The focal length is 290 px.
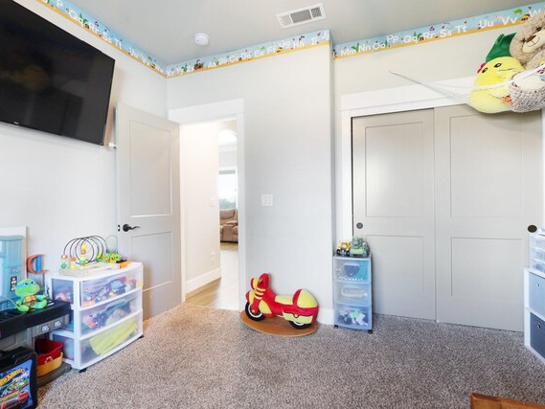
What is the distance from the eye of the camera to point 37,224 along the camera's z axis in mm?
1967

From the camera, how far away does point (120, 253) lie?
8.02 feet

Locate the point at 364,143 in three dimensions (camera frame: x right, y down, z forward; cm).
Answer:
(88, -59, 279)

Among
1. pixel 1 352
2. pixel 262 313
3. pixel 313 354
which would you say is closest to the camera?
pixel 1 352

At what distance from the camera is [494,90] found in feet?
6.54

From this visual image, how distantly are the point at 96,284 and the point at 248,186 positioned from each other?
152cm

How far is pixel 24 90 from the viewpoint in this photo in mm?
1767

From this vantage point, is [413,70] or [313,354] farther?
[413,70]

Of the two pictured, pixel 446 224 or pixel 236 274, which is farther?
pixel 236 274

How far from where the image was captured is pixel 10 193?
5.92 feet

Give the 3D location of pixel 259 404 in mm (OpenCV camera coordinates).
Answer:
(-74, 1089, 1570)

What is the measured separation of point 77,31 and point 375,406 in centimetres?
327

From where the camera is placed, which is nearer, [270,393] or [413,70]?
[270,393]

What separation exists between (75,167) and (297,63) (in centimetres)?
209

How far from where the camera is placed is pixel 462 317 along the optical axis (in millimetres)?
2562

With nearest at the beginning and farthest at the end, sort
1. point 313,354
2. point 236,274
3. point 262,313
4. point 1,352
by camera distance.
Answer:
1. point 1,352
2. point 313,354
3. point 262,313
4. point 236,274

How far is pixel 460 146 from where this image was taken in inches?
99.7

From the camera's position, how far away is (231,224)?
8063 mm

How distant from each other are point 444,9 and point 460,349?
8.56ft

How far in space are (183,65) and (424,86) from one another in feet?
7.88

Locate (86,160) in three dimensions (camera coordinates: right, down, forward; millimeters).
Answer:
(-1515, -358, 2313)

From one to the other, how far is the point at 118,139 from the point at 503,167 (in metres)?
3.21

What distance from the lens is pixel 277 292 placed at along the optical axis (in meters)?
2.77
